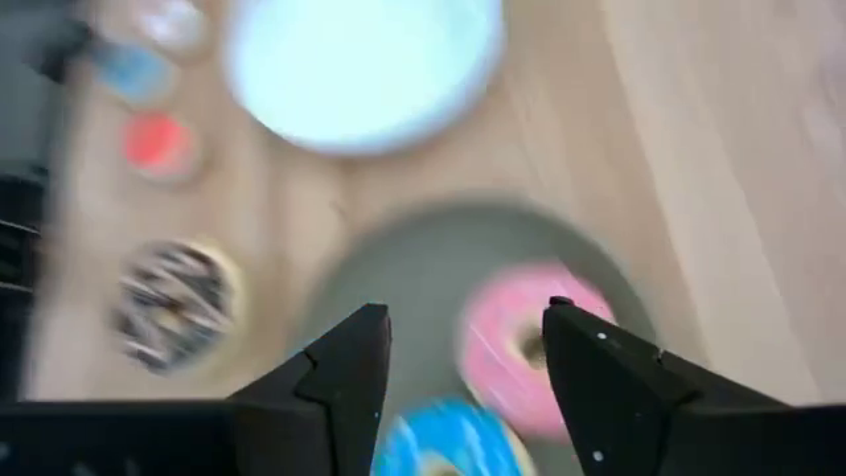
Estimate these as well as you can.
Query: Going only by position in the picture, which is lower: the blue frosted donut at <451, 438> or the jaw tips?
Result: The blue frosted donut at <451, 438>
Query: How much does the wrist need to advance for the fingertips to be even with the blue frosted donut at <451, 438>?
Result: 0.060 metres
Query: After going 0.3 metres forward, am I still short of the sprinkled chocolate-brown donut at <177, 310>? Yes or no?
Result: No
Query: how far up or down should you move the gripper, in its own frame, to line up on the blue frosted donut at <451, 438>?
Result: Down: 0.102 metres
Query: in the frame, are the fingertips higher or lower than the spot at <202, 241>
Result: Lower
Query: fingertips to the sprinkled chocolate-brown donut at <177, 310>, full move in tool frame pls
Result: Left: 0.156 metres / down: 0.071 metres / forward: 0.124 metres
